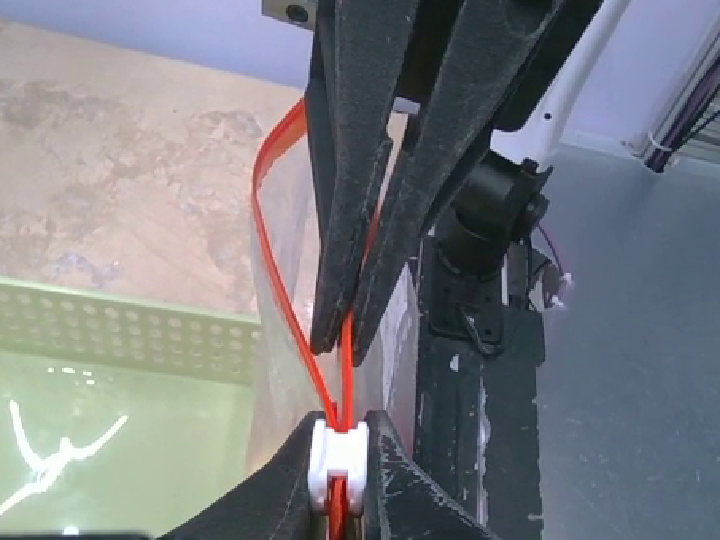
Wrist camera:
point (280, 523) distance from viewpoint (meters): 0.079
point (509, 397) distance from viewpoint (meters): 0.527
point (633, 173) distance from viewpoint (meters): 0.793
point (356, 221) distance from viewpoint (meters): 0.126
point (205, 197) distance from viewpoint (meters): 0.636
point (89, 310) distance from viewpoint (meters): 0.439
